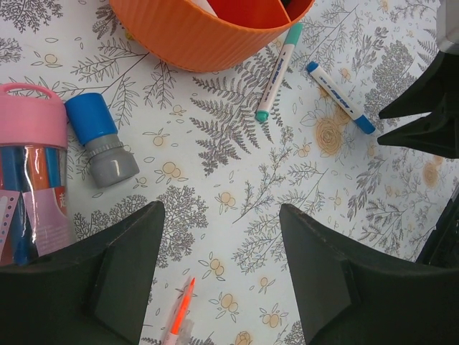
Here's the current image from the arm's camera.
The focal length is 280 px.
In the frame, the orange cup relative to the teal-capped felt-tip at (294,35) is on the left.
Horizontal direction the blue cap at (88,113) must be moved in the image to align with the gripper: right.
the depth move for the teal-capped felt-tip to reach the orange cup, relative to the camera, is closer
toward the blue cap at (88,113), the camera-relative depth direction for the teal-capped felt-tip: closer
